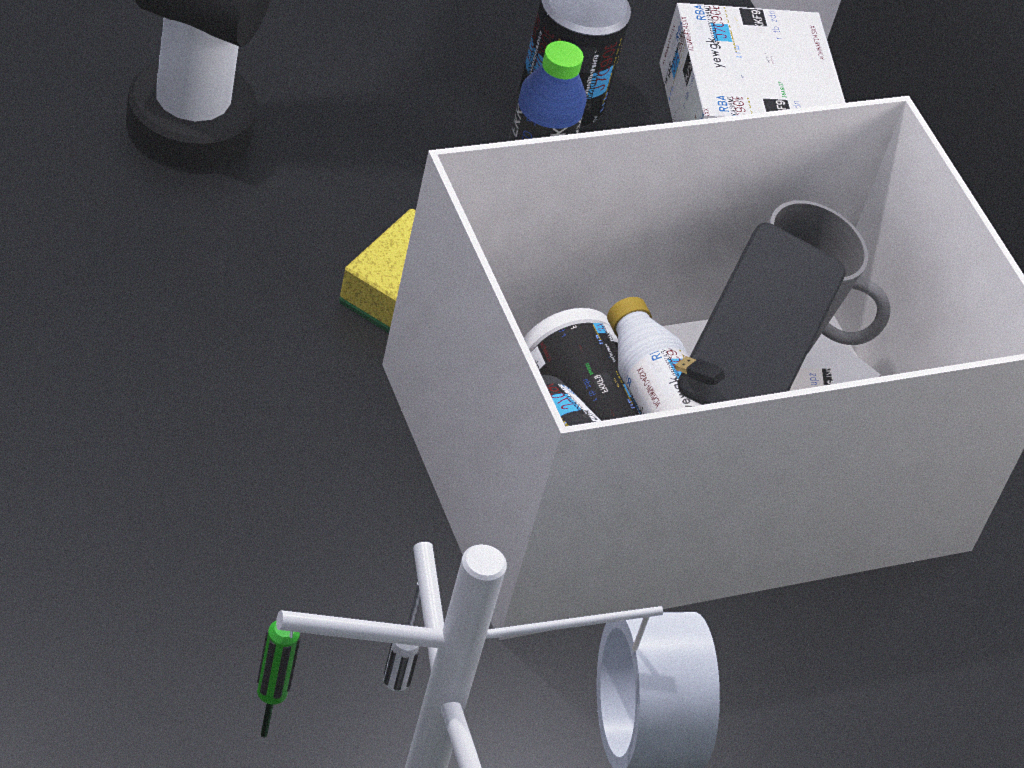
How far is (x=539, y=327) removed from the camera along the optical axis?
187.3 cm

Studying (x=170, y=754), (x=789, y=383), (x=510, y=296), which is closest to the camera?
(x=170, y=754)

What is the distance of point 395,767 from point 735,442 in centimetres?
30.9

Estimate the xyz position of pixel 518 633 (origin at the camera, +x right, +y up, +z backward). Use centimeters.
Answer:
(0.4, -14.1, -144.1)

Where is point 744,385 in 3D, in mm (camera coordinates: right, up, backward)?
(161, -1, -1773)

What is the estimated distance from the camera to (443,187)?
1.740m

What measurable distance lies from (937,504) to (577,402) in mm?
276

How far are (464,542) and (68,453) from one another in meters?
0.286

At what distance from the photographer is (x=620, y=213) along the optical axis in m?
1.872

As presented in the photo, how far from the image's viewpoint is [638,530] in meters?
1.720

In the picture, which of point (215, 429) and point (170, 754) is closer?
point (170, 754)

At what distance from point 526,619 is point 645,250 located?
31.9cm

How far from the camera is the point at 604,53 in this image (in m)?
2.075

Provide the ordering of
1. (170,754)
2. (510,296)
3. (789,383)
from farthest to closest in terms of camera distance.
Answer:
(510,296), (789,383), (170,754)

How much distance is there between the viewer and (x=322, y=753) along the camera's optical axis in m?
1.676

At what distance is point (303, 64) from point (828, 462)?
2.084ft

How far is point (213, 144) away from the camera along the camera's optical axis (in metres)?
2.001

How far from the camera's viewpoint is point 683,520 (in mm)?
1730

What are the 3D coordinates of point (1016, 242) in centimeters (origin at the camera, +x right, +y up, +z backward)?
(49.1, 13.8, -248.9)

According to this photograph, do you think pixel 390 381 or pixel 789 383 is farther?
pixel 390 381

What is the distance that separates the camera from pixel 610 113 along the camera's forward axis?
2157 mm

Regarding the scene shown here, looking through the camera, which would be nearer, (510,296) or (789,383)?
(789,383)

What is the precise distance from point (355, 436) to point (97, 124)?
1.205 ft
